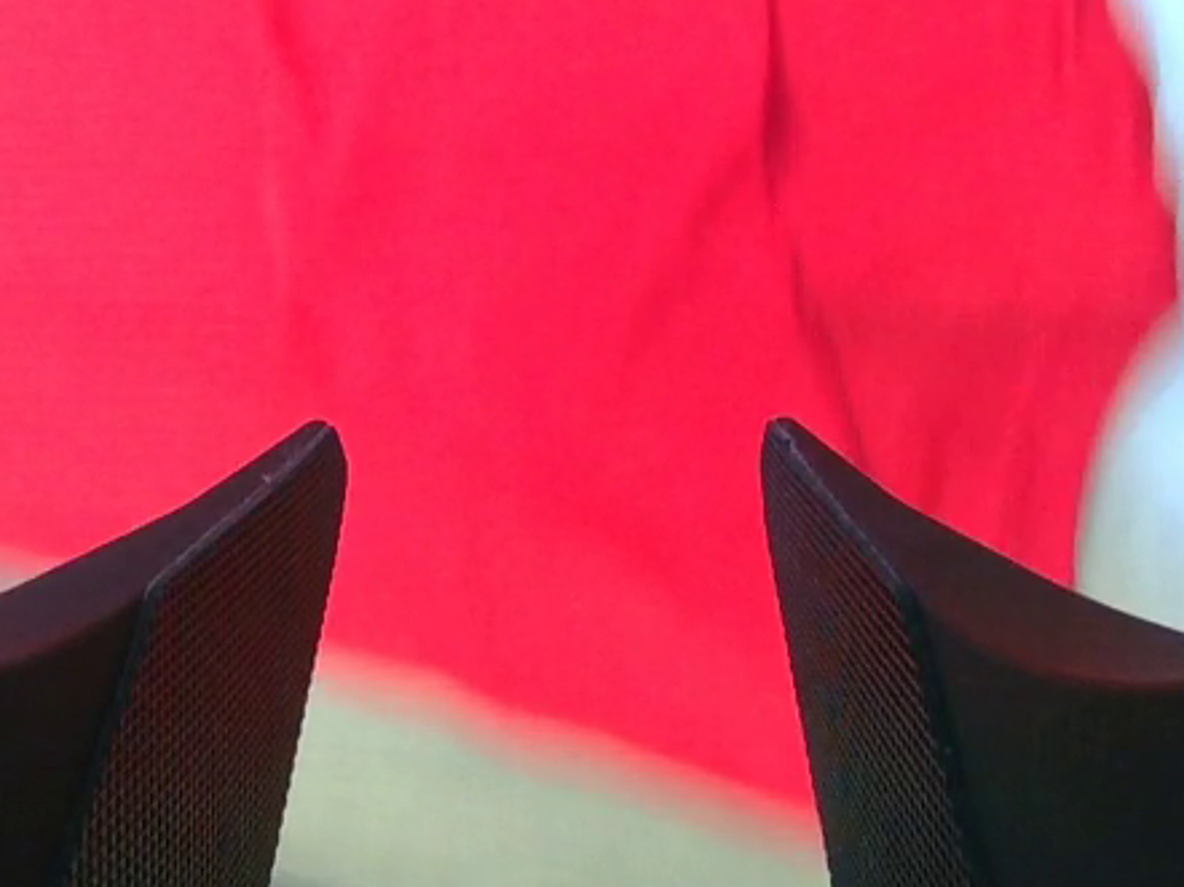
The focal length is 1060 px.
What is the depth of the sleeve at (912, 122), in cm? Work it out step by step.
Actual size ≈ 9.3 cm
Edge pixels: (771, 150), (1145, 78)
Size in pixels = √((1145 - 771)² + (150 - 78)²) = 381 px
Distance = focal length · actual size / size in pixels = 1060 · 9.3 / 381 = 25.9 cm
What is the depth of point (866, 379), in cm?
29.1
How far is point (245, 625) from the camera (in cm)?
10.8
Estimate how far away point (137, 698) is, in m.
0.083
